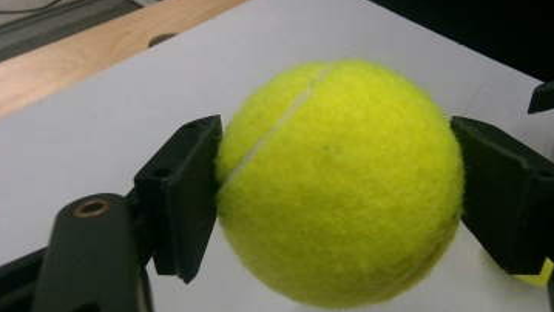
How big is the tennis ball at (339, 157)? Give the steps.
Physical span ≈ 6.7 cm
Endpoints: (339, 61), (339, 308)
Span in pixels = 308 − 61 = 247 px
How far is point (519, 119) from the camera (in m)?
0.366
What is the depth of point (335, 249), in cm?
8.1
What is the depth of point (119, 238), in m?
0.063
